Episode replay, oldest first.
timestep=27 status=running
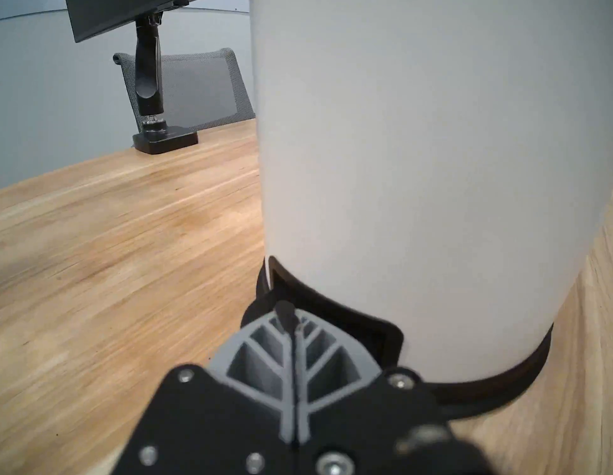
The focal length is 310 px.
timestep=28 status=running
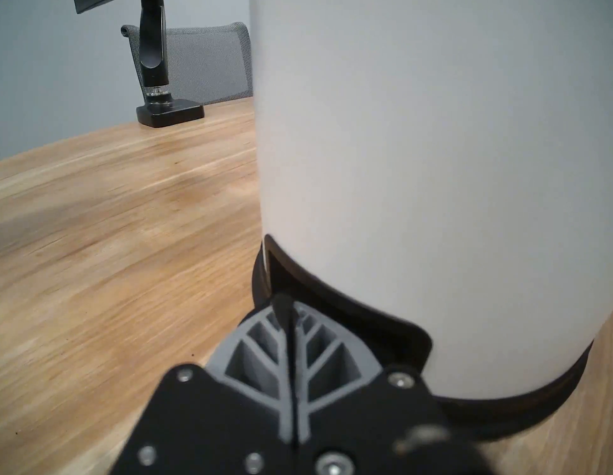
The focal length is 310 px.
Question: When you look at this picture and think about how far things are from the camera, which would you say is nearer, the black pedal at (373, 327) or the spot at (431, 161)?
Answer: the spot at (431, 161)

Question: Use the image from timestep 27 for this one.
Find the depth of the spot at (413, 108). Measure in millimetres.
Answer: ~75 mm

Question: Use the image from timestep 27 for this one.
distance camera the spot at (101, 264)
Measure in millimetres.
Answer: ~222 mm

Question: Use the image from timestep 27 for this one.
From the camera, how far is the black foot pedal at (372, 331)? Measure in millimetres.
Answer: ~115 mm

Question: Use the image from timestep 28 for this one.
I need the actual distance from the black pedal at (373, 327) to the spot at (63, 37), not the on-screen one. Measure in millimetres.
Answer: ~1866 mm

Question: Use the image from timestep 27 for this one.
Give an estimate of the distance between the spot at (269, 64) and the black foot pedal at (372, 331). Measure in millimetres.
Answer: ~102 mm

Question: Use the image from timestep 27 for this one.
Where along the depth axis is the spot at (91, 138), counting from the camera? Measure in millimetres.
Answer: ~1475 mm

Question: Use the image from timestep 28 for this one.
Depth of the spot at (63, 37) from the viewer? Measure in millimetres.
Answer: ~1167 mm

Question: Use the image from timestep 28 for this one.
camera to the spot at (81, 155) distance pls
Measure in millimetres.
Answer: ~359 mm

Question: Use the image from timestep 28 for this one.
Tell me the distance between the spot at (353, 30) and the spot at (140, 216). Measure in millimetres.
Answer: ~219 mm

